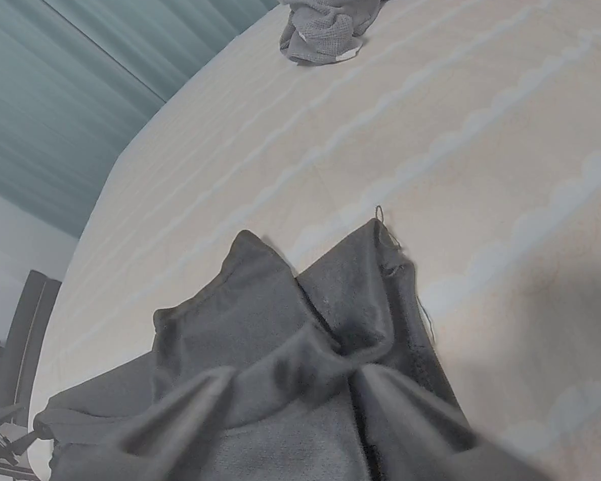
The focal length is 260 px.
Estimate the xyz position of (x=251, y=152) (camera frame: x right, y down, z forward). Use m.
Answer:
(-0.056, -0.100, 0.287)

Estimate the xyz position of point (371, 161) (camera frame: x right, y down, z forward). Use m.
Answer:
(0.051, -0.056, 0.180)

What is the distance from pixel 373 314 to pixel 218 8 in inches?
61.95

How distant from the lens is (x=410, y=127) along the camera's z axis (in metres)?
0.17

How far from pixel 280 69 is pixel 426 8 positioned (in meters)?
0.23

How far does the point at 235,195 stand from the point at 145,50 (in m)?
1.49

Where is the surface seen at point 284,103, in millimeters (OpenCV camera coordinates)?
(-20, -170, 302)

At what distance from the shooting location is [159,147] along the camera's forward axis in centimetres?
61.1

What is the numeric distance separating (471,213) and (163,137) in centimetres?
74.7

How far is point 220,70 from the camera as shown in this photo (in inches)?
26.66

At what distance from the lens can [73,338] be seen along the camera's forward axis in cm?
40.8

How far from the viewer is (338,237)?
0.549 ft

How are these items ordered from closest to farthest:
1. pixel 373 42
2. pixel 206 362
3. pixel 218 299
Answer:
pixel 206 362 → pixel 218 299 → pixel 373 42

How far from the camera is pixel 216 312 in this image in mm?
187

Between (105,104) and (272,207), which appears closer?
(272,207)

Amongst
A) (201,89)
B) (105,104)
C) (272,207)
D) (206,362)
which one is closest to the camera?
(206,362)

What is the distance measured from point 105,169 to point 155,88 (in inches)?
29.45

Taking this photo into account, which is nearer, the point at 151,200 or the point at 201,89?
the point at 151,200

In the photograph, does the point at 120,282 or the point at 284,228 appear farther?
the point at 120,282

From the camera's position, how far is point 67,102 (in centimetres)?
113.9

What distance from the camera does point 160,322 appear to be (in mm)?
202

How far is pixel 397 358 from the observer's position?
0.11 m

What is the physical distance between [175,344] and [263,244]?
4.41 inches
